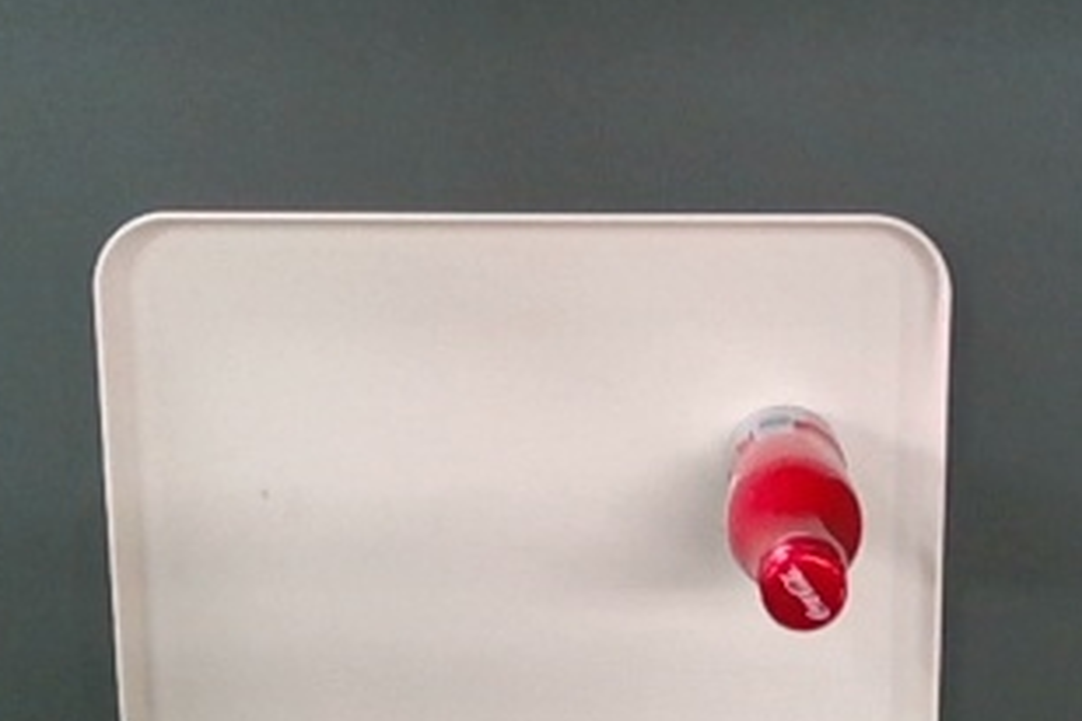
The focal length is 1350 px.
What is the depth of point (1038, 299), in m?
0.605
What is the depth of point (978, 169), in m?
0.597
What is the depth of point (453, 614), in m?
0.624
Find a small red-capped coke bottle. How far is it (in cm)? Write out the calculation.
Position in the image: (796, 516)
Edge pixels: (730, 519), (859, 519)
Apparent size = 859 - 730 = 129 px
Physical size ≈ 4.5 cm
Distance from the camera = focal length × physical size / apparent size = 1350 × 4.5 / 129 = 47.1 cm
